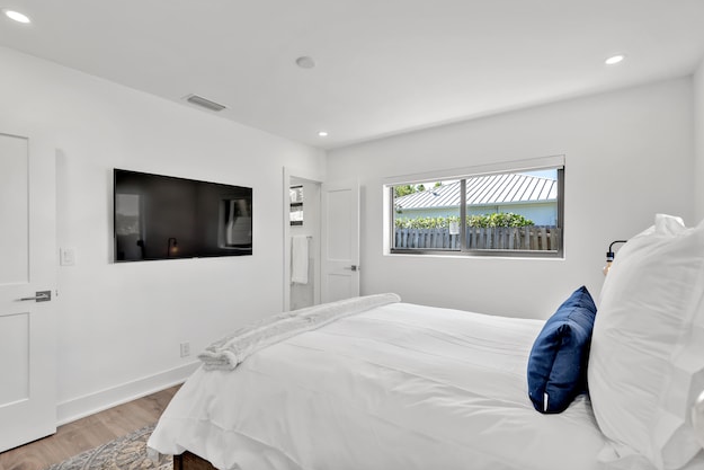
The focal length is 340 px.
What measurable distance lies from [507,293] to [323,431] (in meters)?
2.63

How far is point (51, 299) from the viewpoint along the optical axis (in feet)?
7.45

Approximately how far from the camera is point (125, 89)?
109 inches

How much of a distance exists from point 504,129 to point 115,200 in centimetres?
348

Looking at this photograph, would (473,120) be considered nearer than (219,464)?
No

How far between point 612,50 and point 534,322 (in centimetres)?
184

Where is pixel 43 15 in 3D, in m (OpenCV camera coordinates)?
(-1.70, -1.21, 1.89)

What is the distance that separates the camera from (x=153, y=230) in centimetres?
290

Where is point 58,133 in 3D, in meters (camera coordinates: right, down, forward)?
(-2.06, -0.71, 2.42)

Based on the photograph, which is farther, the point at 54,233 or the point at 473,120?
the point at 473,120

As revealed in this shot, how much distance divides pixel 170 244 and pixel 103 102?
1.20m

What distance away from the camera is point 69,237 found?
246cm

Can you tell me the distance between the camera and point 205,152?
3324 millimetres

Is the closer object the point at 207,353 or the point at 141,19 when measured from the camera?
the point at 207,353

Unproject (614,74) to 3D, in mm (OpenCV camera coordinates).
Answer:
(1968, -1199, 2587)

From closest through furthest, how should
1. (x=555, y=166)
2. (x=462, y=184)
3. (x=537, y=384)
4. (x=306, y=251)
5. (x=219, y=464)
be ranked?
1. (x=537, y=384)
2. (x=219, y=464)
3. (x=555, y=166)
4. (x=462, y=184)
5. (x=306, y=251)

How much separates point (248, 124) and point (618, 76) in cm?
329

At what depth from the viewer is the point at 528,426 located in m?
1.00

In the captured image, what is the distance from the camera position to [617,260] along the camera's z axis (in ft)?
4.30

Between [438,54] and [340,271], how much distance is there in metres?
2.75

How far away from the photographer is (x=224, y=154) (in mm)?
3492

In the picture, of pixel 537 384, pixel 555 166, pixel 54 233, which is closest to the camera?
pixel 537 384

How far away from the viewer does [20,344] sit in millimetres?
2165
